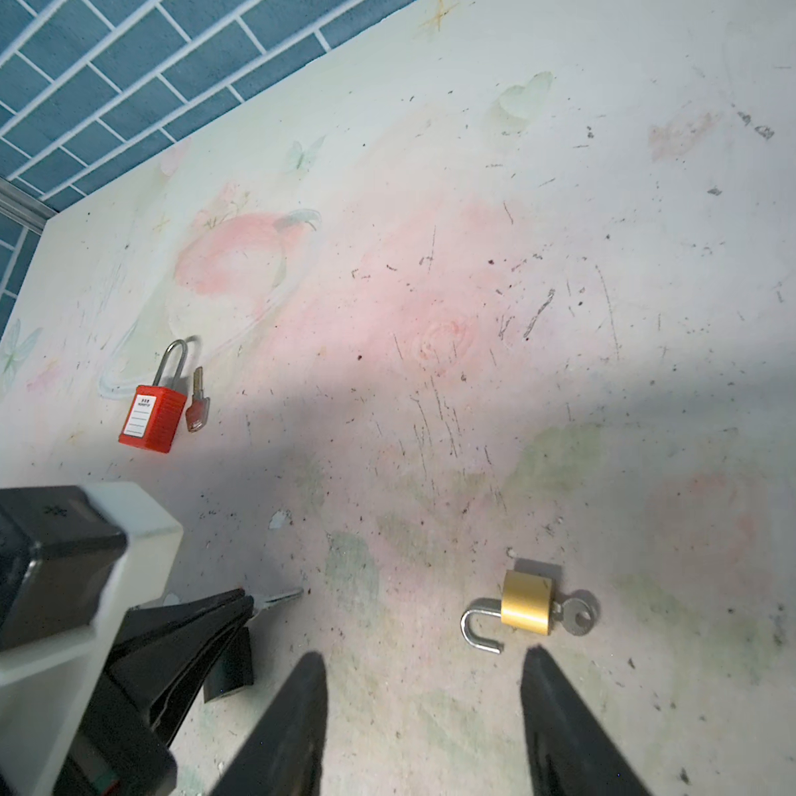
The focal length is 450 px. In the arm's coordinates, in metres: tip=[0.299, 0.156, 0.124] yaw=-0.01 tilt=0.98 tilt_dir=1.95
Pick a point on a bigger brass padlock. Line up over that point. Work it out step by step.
Bigger brass padlock: at (527, 609)
Spot straight below the gripper: (548, 648)
Offset right in the picture: about -0.003 m
Offset up in the picture: about 0.014 m
Picture right, in the arm's axes = (cos(yaw), sin(yaw)) = (cos(-0.01), sin(-0.01)) = (1.000, -0.010)
Picture up, in the arm's axes = (-sin(yaw), cos(yaw)) = (0.010, 1.000)
Move = offset right * picture right + offset up * picture up = -0.003 * (1.000, -0.010) + 0.014 * (0.010, 1.000) = (-0.003, 0.014) m
Goal = tip + move = (0.299, 0.156) + (-0.003, 0.014) = (0.296, 0.170) m
Distance to move = sqrt((-0.003)^2 + 0.014^2) = 0.014 m
Lined up to begin with (within 0.02 m)? 0.014 < 0.02, so yes
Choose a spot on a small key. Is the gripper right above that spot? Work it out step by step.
Small key: at (200, 404)
Spot straight below the gripper: (548, 648)
Offset right in the picture: about -0.243 m
Offset up in the picture: about 0.155 m
Picture right, in the arm's axes = (cos(yaw), sin(yaw)) = (cos(-0.01), sin(-0.01)) = (1.000, -0.010)
Picture up, in the arm's axes = (-sin(yaw), cos(yaw)) = (0.010, 1.000)
Move = offset right * picture right + offset up * picture up = -0.243 * (1.000, -0.010) + 0.155 * (0.010, 1.000) = (-0.241, 0.157) m
Goal = tip + move = (0.299, 0.156) + (-0.241, 0.157) = (0.058, 0.313) m
Distance to move = sqrt((-0.241)^2 + 0.157^2) = 0.288 m
Lined up (within 0.02 m)? 0.288 >= 0.02, so no
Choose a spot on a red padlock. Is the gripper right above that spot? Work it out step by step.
Red padlock: at (151, 424)
Spot straight below the gripper: (548, 648)
Offset right in the picture: about -0.271 m
Offset up in the picture: about 0.139 m
Picture right, in the arm's axes = (cos(yaw), sin(yaw)) = (cos(-0.01), sin(-0.01)) = (1.000, -0.010)
Picture up, in the arm's axes = (-sin(yaw), cos(yaw)) = (0.010, 1.000)
Move = offset right * picture right + offset up * picture up = -0.271 * (1.000, -0.010) + 0.139 * (0.010, 1.000) = (-0.270, 0.142) m
Goal = tip + move = (0.299, 0.156) + (-0.270, 0.142) = (0.029, 0.298) m
Distance to move = sqrt((-0.270)^2 + 0.142^2) = 0.305 m
Lined up (within 0.02 m)? 0.305 >= 0.02, so no
